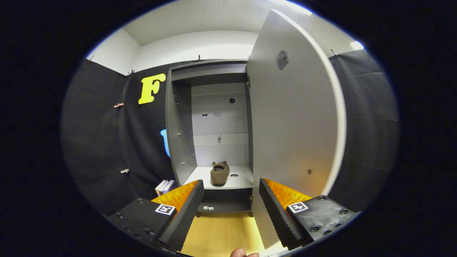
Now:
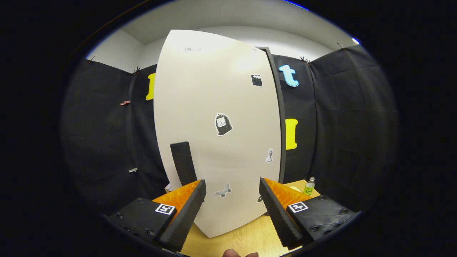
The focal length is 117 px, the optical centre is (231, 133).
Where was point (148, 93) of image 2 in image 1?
[141, 97]
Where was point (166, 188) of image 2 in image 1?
[156, 189]
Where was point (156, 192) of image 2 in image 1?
[146, 192]
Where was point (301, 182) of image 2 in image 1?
hidden
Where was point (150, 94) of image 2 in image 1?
[143, 98]
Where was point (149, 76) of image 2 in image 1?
[142, 80]
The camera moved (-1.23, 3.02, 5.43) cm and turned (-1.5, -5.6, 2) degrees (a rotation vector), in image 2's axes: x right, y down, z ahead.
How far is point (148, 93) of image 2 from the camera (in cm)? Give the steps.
Match in image 1: (141, 97)
Lens distortion: too large to triangulate
Depth by eye: about 75.7 cm
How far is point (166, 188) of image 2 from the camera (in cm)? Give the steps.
Match in image 1: (156, 189)
Lens distortion: too large to triangulate
Depth by eye: about 48.3 cm
